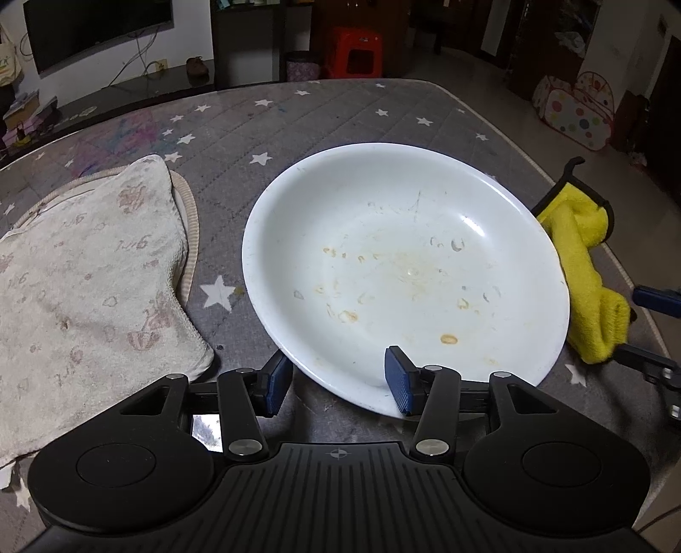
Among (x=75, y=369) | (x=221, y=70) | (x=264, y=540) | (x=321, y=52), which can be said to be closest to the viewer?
(x=264, y=540)

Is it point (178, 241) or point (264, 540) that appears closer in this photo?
point (264, 540)

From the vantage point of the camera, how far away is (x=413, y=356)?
18.9cm

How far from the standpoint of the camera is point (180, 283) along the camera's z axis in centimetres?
21.1

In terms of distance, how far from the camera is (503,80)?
2.930m

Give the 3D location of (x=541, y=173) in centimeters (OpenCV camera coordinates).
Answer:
(27.9, -14.6, 35.6)

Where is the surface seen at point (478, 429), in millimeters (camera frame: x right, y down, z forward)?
(83, 90, 161)

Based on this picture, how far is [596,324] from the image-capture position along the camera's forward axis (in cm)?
16.5

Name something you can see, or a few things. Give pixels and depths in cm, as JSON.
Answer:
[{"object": "beige patterned towel", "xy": [85, 289], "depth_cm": 19.9}, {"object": "grey star-patterned table", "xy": [298, 119], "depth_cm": 36.2}, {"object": "cloth", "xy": [583, 272], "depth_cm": 17.5}, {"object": "wide white bowl", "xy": [404, 272], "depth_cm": 22.6}]

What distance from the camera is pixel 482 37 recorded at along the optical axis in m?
3.174

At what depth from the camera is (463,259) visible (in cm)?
23.8

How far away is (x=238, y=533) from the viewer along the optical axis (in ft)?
0.121

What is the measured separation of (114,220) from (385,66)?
2371mm

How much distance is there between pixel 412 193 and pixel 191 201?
0.198 meters

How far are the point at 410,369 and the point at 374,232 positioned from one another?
0.484 ft

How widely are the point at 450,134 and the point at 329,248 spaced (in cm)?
27.6

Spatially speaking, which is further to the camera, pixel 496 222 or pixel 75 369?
pixel 496 222

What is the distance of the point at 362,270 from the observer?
0.735 ft
